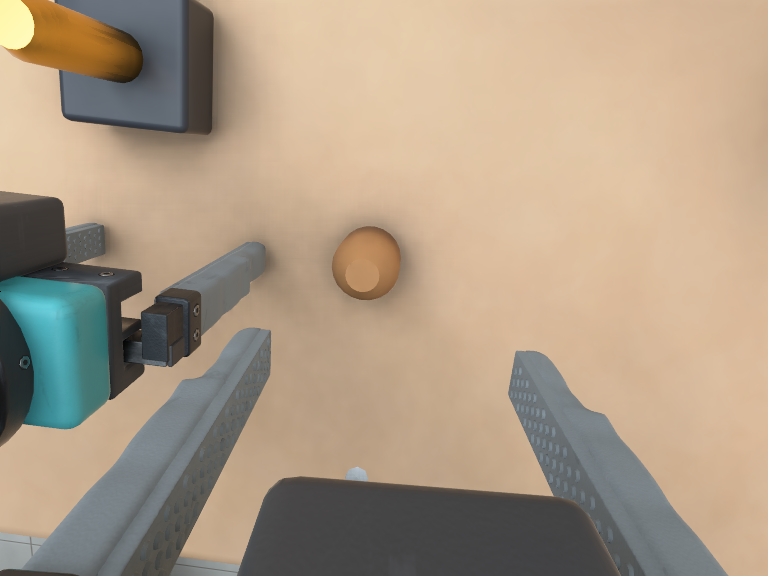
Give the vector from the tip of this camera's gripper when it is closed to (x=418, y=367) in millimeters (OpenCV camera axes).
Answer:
(18, 22, 124)

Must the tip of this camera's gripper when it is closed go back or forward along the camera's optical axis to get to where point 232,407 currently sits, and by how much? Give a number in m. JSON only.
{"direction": "back", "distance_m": 0.043}

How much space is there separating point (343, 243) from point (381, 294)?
0.03m

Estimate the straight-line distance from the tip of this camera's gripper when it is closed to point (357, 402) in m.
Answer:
0.14

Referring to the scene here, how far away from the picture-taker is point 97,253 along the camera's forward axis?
0.28 meters

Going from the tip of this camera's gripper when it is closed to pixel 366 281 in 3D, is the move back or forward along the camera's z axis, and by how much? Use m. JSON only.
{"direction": "forward", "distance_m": 0.066}

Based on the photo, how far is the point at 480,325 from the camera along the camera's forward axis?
0.28m

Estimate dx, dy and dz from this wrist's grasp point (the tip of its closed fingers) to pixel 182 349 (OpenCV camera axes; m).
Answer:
(-0.072, -0.004, 0.005)

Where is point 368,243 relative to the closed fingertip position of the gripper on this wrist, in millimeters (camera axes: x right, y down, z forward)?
(-10, -46, 70)

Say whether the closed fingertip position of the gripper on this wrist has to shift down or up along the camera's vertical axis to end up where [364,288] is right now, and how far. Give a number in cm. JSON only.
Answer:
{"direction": "up", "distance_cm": 2.5}

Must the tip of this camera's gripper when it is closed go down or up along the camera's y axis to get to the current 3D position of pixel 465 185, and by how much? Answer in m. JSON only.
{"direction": "up", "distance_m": 0.079}

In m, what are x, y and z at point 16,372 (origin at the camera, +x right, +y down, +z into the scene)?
(-0.094, 0.022, 0.127)

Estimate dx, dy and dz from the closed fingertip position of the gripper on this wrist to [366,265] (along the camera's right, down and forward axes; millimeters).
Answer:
(-11, -35, 64)

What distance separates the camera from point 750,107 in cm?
24.3

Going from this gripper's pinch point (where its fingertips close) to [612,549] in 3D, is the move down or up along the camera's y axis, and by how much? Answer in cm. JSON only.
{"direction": "down", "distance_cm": 2.3}

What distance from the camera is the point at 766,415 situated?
287mm

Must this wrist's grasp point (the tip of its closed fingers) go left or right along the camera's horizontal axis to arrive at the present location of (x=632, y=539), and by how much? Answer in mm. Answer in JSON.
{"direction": "right", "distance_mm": 41}

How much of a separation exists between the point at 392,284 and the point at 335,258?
0.101 feet

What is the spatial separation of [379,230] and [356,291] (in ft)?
0.14

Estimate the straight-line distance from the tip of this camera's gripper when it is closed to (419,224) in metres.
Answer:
0.12
